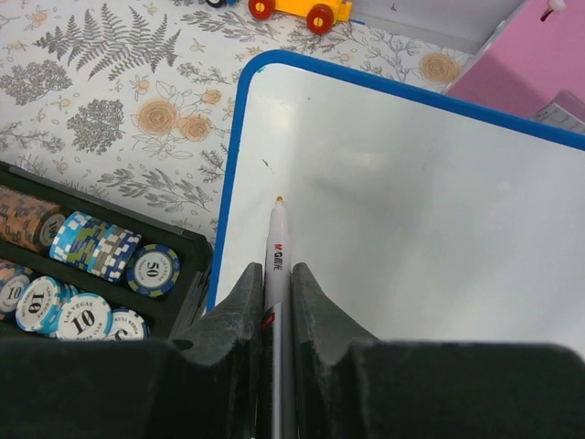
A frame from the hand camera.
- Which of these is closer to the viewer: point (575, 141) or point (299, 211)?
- Point (575, 141).
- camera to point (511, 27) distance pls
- 0.310 metres.
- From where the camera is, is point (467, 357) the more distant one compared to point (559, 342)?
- No.
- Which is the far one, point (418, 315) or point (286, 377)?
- Point (418, 315).
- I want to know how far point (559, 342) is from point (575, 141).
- 0.120 metres.
